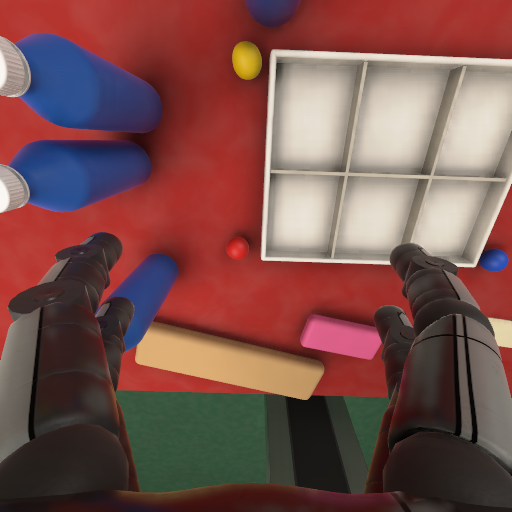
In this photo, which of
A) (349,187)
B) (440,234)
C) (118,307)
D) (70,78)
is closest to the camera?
(118,307)

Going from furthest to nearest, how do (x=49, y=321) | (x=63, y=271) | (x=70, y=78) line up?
(x=70, y=78) → (x=63, y=271) → (x=49, y=321)

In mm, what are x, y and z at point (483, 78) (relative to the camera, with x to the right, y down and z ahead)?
(237, -185, 266)

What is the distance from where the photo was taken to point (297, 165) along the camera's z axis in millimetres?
302

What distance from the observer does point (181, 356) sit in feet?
1.30

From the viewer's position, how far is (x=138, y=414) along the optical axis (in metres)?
1.66

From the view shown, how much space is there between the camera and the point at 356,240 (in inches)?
13.40

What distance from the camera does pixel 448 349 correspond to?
0.187 feet

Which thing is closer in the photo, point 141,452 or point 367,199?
point 367,199

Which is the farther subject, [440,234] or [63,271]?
[440,234]

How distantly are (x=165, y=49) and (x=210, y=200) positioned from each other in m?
0.16

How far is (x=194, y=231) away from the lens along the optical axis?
34.0 centimetres

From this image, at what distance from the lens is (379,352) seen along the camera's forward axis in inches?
16.76

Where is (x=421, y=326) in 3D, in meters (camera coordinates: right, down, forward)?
(0.049, 0.021, 0.076)

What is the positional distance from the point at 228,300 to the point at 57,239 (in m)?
0.25

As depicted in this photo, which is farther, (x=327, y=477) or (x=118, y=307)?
(x=327, y=477)

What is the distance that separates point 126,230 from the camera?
0.34 meters

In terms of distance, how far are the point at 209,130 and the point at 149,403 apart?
1817mm

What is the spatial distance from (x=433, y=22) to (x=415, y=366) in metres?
0.35

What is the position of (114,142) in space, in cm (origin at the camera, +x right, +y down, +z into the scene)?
(-14.0, -11.2, 25.3)

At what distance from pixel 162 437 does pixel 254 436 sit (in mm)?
632

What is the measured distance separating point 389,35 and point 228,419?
1.95 m

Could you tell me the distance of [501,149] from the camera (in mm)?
294
